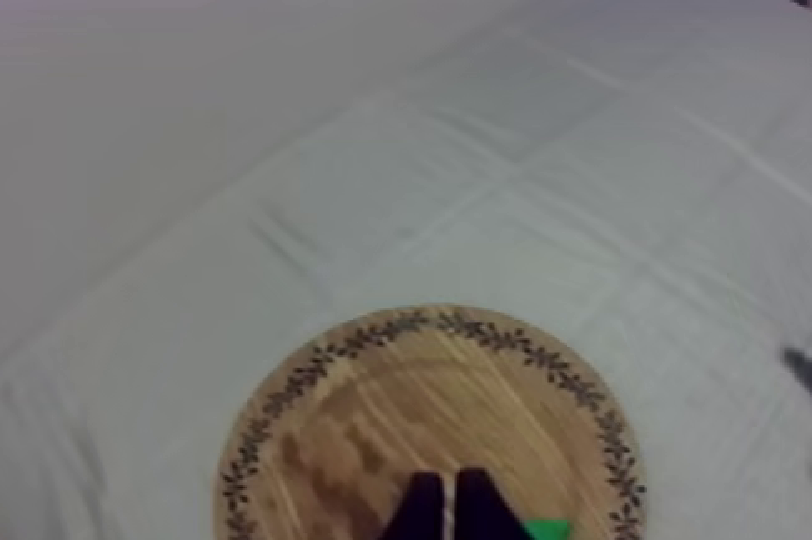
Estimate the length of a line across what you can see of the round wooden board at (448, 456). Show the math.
Real size ≈ 33.1 cm
Opposite edges: (218, 475), (634, 441)
Apparent size = √((634 - 218)² + (475 - 441)²) = 417 px
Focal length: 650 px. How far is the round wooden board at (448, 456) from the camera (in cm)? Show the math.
Depth = focal length · real size / apparent size = 650 · 33.1 / 417 = 51.6 cm
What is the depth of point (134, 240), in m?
0.61
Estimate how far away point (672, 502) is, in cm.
45.6
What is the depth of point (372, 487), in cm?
48.4
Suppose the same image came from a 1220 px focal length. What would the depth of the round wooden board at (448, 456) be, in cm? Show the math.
Depth = focal length · real size / apparent size = 1220 · 33.1 / 417 = 96.8 cm
